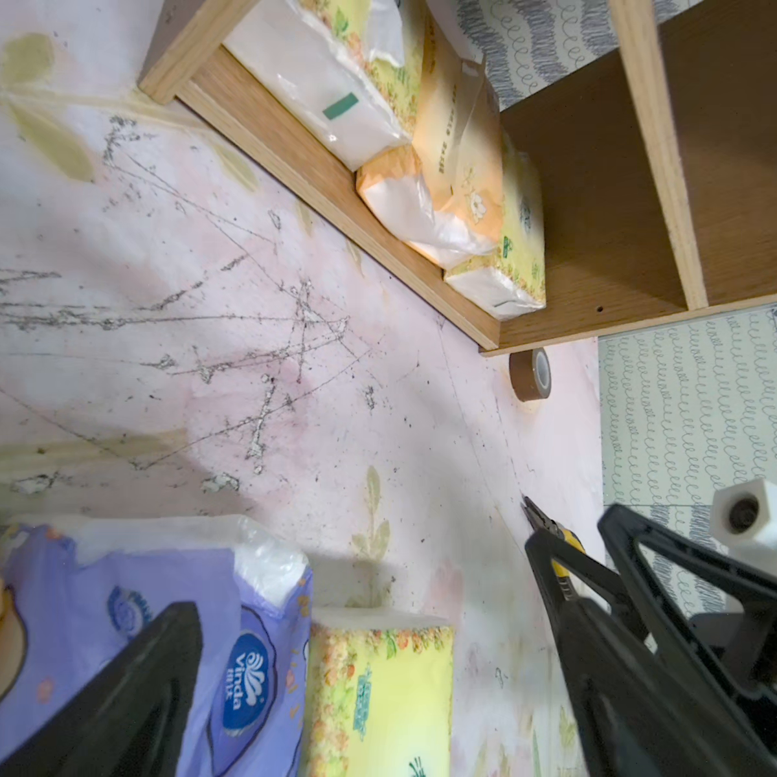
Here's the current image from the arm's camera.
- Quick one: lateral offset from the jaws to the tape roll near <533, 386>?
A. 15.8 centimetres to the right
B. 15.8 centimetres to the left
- A. 15.8 centimetres to the right
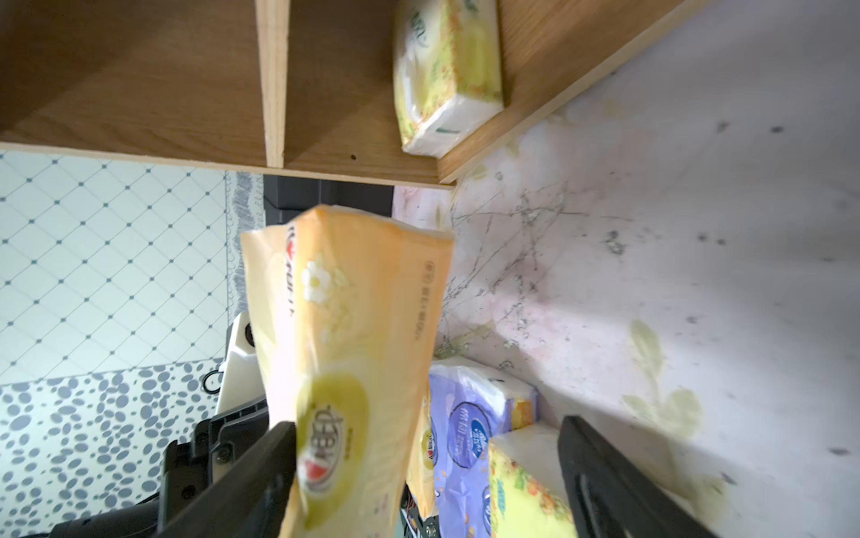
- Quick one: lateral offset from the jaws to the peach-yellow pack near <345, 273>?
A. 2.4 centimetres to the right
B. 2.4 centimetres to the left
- B. 2.4 centimetres to the left
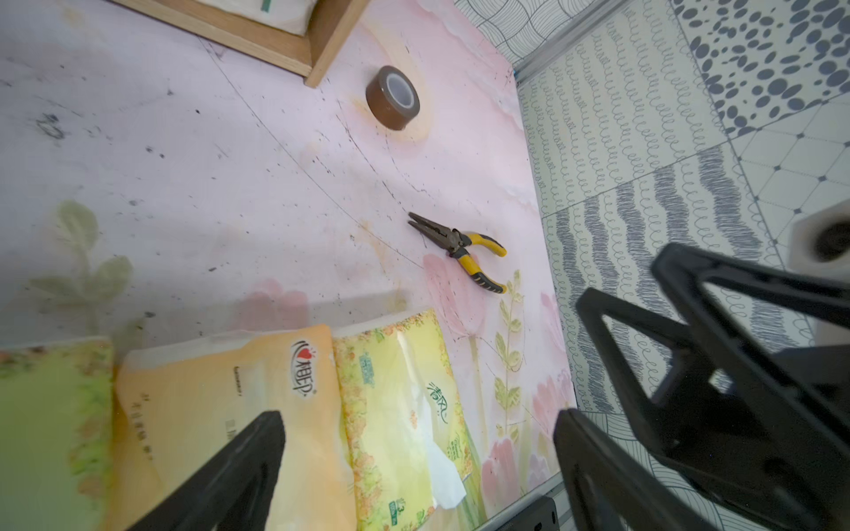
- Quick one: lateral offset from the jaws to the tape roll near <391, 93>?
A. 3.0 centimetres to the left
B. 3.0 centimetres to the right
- A. 3.0 centimetres to the left
